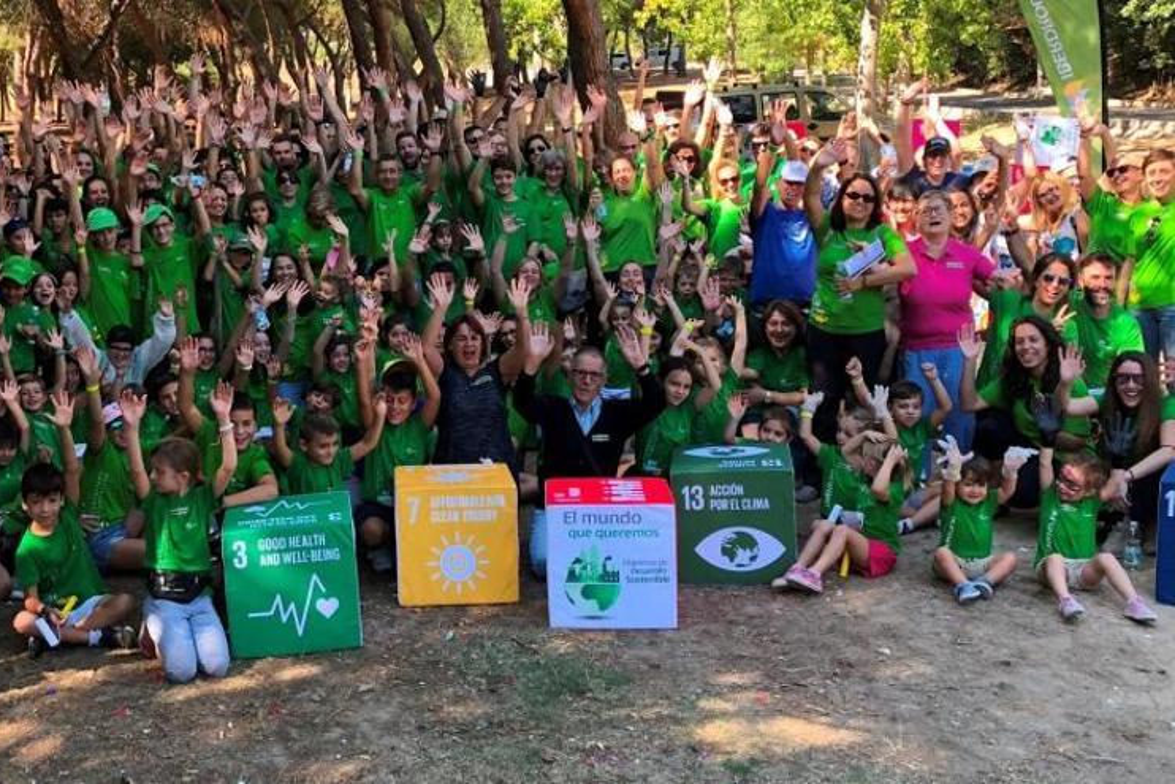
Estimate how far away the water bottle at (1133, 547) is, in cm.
701.8
